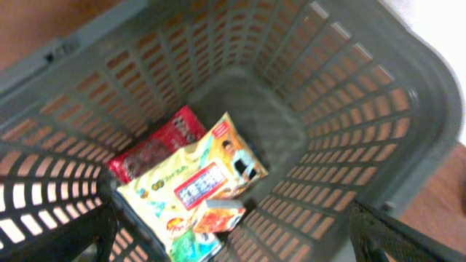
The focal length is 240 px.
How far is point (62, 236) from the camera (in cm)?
6.7
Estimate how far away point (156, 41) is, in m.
0.26
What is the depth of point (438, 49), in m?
0.45
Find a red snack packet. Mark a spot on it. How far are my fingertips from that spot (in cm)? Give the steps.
Where the fingertips would meet: at (231, 215), depth ≈ 9.5 cm
Red snack packet: at (183, 130), depth ≈ 41.5 cm
Forward = object depth - fingertip depth = 41.5 - 9.5 = 32.0 cm
Right of the fingertips ≈ -8.7 cm
Down from the fingertips ≈ -3.6 cm
Total distance = sqrt(forward^2 + right^2 + down^2) = sqrt(32.0^2 + (-8.7)^2 + (-3.6)^2) = 33.4 cm
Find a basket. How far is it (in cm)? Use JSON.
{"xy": [336, 91], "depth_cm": 34.4}
